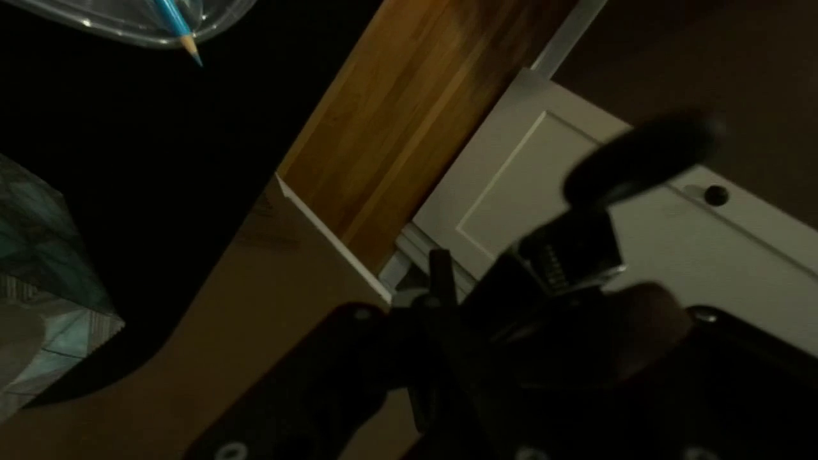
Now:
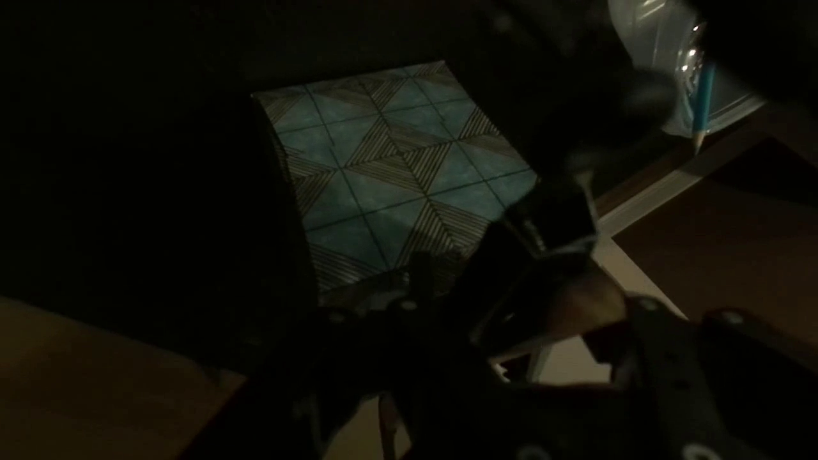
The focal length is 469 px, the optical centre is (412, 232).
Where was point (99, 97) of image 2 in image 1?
out of view
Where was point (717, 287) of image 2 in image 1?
[661, 83]
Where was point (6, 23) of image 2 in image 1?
out of view
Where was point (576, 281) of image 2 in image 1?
on the gripper
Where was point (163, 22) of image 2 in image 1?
out of view
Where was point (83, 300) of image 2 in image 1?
out of view
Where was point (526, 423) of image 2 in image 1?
on the gripper
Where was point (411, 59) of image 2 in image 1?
out of view
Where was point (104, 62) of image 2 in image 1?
out of view
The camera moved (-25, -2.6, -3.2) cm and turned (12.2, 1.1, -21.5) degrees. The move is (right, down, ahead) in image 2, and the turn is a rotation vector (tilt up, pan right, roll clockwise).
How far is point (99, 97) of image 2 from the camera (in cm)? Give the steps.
Match in image 1: out of view, so can't triangulate
Depth ≈ 21.0 cm
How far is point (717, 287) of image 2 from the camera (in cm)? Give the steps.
Match in image 1: (661, 83)
Lens distortion: small
With the camera's turn undone = (661, 83) rotated by (-12.2, -1.1, 21.5) degrees = (662, 281)
Disparity in x = 662 − 717 = -55 px
Pixels from centre = 662 − 412 = 250 px
Depth = (focal length × move right − pixels from centre × move ahead) / disparity = (469 × (-25) − 250 × (-3.2)) / (-55) = (-11725 − (-800)) / (-55) = -10925 / (-55) = 198.6 cm
